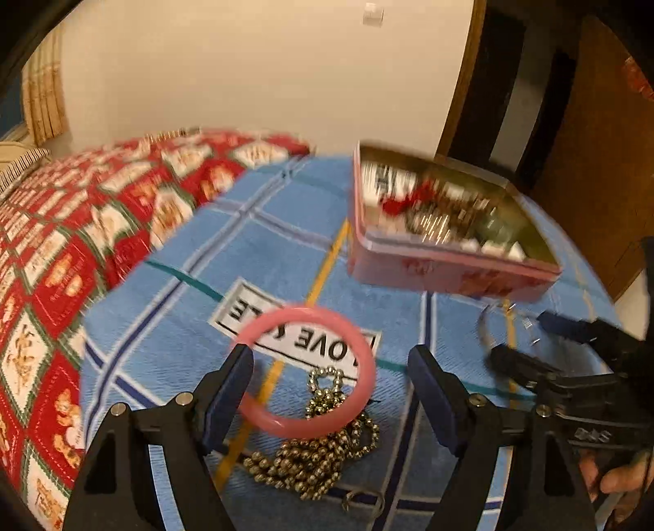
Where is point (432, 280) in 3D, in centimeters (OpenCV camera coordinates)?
(7.3, -0.1, 16.8)

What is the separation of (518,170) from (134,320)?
11.710 feet

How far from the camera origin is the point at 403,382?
13.2 cm

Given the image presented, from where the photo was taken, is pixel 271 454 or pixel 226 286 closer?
pixel 271 454

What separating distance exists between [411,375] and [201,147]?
403mm

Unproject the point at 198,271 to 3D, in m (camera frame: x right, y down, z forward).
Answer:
(-0.084, -0.007, 0.146)

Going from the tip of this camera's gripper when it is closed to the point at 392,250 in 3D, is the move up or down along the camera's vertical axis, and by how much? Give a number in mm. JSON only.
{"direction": "up", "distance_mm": 53}

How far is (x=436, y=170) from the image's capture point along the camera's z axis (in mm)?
248

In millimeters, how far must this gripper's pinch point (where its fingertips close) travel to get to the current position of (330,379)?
18

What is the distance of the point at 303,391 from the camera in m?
0.122

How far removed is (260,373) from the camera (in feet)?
0.406

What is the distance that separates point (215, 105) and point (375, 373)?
153.5 centimetres

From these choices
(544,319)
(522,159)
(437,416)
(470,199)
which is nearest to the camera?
(437,416)

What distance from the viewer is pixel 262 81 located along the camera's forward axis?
94.1 centimetres

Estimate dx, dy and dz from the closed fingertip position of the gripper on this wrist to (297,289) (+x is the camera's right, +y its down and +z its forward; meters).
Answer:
(-0.021, -0.030, 0.033)

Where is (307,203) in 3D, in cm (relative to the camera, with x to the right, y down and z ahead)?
(-2.0, -7.1, 21.9)

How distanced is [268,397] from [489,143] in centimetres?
322.3

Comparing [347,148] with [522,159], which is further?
[522,159]

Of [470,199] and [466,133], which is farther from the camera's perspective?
[466,133]

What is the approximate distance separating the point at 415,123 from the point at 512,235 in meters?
1.118

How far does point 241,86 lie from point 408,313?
1409 millimetres

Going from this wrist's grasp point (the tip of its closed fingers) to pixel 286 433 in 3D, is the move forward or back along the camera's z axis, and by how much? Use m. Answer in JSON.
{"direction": "back", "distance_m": 0.028}

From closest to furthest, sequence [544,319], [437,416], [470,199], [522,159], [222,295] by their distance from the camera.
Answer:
[437,416] < [222,295] < [544,319] < [470,199] < [522,159]

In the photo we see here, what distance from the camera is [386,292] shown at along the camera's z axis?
6.90 inches

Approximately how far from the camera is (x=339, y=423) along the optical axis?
0.108m

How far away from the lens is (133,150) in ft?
1.141

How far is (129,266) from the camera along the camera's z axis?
0.541 feet
